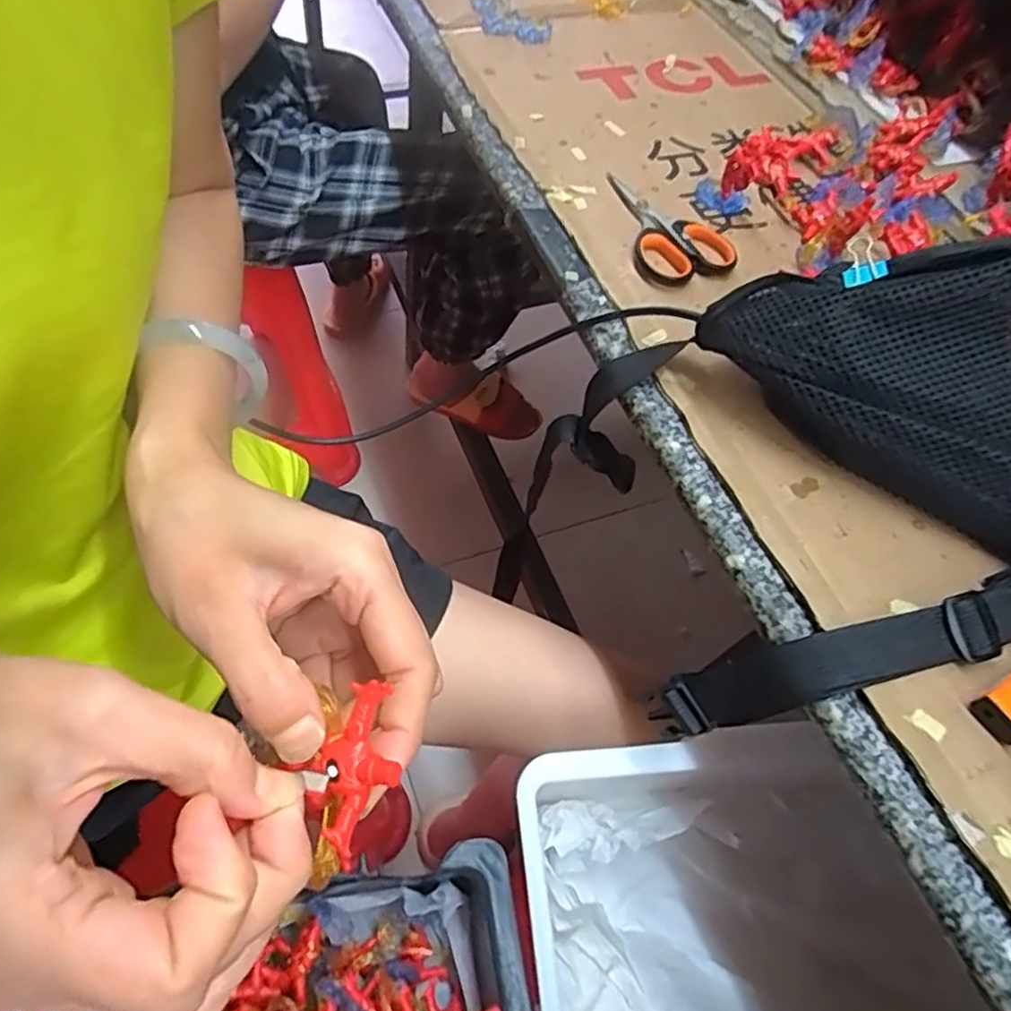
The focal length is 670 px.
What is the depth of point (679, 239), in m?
0.466
